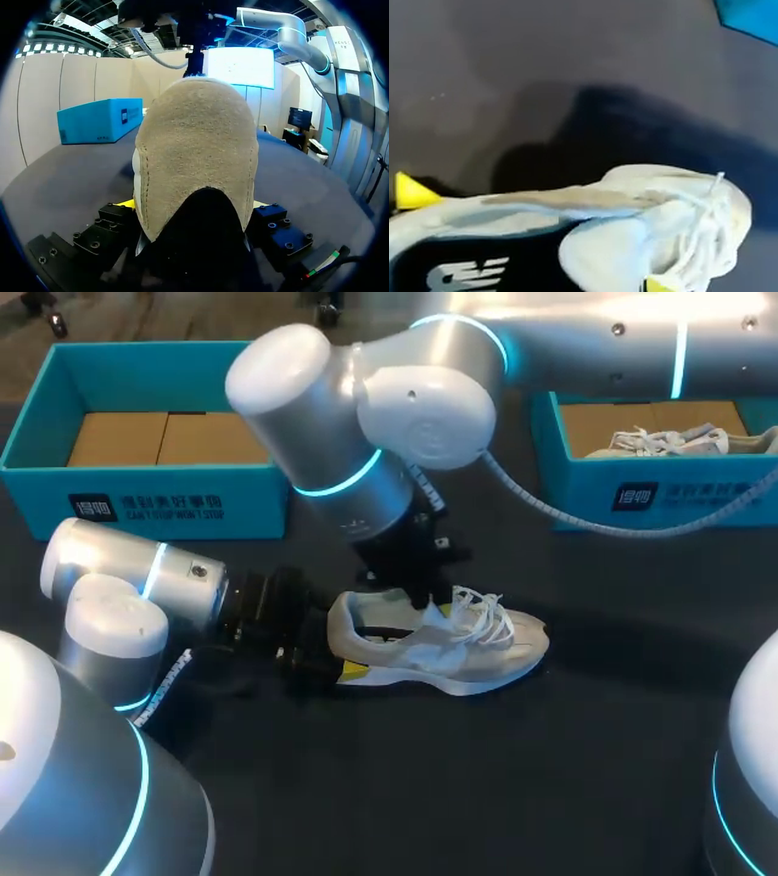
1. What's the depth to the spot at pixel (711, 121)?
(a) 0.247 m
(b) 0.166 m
a
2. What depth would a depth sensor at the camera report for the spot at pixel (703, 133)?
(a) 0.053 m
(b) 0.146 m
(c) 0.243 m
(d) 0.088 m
c
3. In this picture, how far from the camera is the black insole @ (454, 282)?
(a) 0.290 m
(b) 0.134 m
b
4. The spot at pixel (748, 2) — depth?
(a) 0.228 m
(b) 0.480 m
a
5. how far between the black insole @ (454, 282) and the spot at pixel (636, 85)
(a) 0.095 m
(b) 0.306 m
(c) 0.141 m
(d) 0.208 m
d
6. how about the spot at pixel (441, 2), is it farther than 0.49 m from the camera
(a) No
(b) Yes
a
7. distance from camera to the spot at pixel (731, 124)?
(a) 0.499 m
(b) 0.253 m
b
